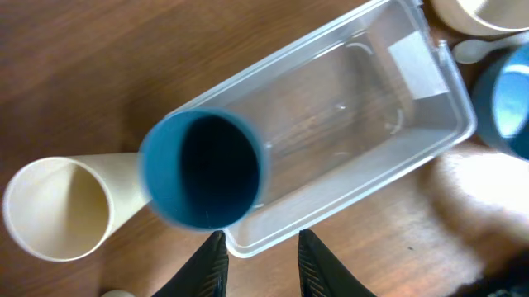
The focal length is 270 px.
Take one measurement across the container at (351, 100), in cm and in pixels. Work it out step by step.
Actual size ≈ 18.7 cm
Edges: (282, 48), (364, 196)
Size in pixels = sqrt((364 - 282)^2 + (196 - 48)^2) = 169 px
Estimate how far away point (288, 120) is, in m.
0.393
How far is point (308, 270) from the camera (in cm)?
7.6
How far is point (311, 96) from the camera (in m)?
0.391
